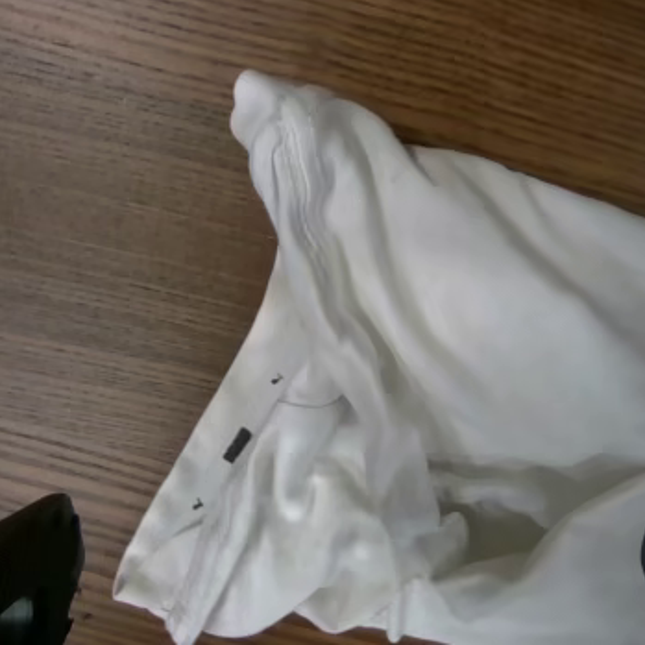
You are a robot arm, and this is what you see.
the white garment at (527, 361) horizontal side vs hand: right
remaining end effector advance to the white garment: 0.083 m
